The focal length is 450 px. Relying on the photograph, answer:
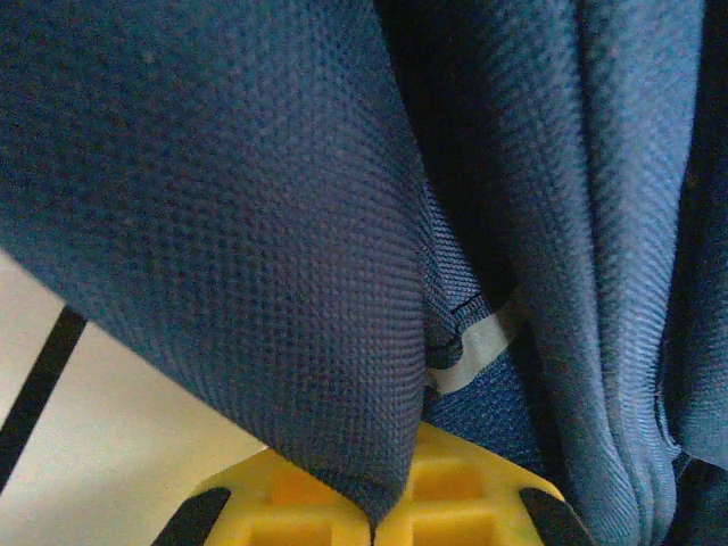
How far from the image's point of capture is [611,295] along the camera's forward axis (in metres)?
0.077

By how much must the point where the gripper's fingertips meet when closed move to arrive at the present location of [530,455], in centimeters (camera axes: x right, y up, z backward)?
(3.8, -0.7, -1.0)

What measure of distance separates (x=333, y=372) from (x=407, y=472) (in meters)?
0.024

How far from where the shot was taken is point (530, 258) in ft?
0.253

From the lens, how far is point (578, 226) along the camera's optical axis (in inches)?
2.77

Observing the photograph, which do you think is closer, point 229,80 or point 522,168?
point 229,80

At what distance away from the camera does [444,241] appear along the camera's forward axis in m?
0.084

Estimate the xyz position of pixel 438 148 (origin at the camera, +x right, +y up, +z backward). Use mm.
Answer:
(13, 22, -77)

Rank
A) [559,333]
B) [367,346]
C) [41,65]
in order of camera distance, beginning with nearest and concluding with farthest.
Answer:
1. [41,65]
2. [367,346]
3. [559,333]

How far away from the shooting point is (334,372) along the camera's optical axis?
0.060 metres

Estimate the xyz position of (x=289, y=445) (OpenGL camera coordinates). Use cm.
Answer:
(-1.0, -2.4, -6.2)

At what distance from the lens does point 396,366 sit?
0.068 meters

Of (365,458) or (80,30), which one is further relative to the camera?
(365,458)

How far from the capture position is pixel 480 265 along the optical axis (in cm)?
8.8

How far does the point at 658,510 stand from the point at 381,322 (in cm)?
10.0

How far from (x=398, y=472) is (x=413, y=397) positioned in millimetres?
12

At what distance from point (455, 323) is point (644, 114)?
0.049 m

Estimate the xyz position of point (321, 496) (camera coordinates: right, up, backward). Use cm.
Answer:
(-0.6, -3.1, -6.2)

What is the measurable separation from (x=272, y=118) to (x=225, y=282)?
19 mm

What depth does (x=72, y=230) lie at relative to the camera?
4.3cm

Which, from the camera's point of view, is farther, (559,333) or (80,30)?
(559,333)

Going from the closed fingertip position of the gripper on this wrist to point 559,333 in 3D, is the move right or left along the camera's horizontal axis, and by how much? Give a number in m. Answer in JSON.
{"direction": "right", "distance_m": 0.035}

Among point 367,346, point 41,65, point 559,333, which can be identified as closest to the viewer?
point 41,65

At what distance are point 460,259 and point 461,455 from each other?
3.5 cm

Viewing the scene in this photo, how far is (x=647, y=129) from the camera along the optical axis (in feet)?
0.206

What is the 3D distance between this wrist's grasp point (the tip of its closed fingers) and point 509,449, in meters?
0.034
